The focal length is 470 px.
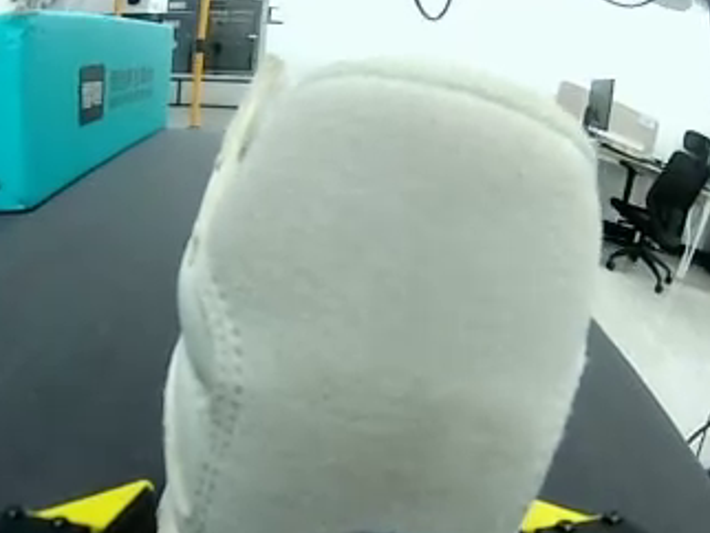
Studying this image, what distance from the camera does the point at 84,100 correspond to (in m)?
0.35

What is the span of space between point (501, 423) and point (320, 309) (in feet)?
0.09

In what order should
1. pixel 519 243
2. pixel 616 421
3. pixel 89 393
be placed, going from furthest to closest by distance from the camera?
pixel 616 421, pixel 89 393, pixel 519 243

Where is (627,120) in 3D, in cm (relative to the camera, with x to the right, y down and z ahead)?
(218.8, -123.7, 314.3)

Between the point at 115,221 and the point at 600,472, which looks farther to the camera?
the point at 115,221

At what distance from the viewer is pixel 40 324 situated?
0.18m

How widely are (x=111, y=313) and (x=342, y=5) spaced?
117.86 inches

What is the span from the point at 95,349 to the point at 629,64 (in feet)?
13.24

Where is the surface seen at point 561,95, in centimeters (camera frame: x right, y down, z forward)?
(153.0, -129.5, 304.3)

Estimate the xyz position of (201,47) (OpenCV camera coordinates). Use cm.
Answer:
(-74.9, -116.0, 212.3)

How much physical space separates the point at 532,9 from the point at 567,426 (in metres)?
3.45

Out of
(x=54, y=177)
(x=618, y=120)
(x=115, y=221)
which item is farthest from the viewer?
(x=618, y=120)

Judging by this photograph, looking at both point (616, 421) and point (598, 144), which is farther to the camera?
point (598, 144)

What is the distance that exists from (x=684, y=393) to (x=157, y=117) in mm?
2156

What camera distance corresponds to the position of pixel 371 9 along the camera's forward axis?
2.68 m

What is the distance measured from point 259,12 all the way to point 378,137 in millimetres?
2773

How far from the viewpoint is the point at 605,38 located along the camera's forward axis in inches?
114.33

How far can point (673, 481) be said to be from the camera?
156 millimetres

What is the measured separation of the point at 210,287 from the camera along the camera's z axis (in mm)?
55

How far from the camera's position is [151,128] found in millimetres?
563

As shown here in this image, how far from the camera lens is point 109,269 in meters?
0.23

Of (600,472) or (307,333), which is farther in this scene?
(600,472)

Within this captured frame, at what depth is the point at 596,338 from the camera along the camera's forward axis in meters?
0.26
